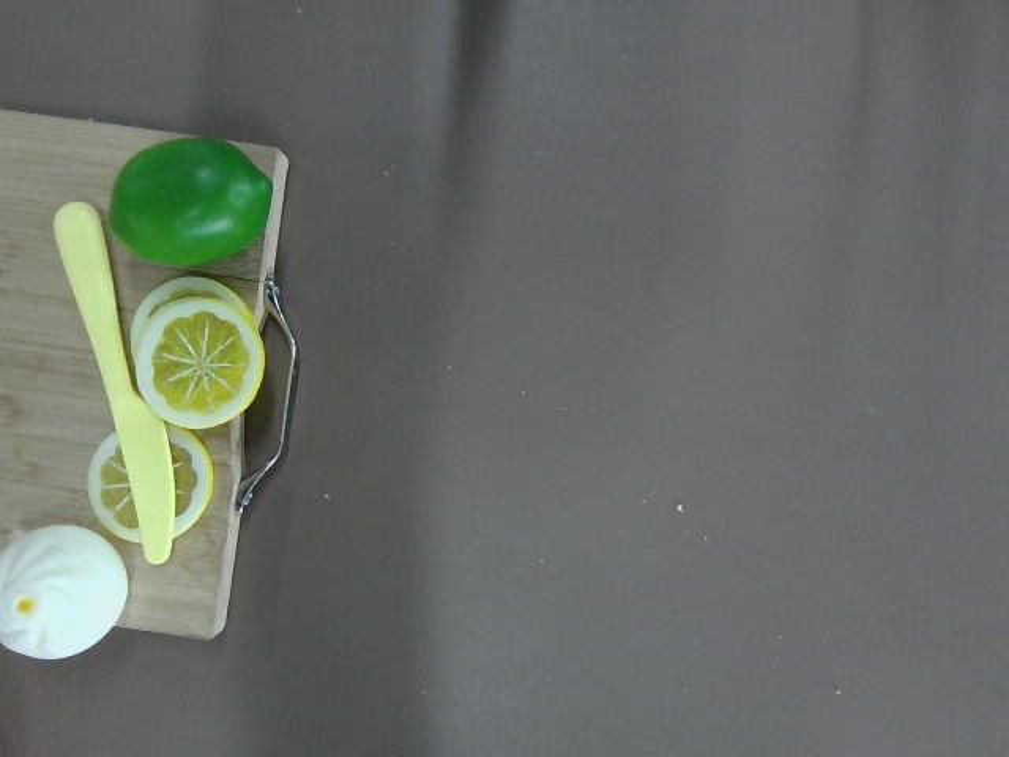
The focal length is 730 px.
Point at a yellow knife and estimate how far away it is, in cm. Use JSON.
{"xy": [119, 379], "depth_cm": 33.8}
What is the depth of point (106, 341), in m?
0.34
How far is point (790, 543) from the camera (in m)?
0.37
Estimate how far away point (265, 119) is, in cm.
36.3
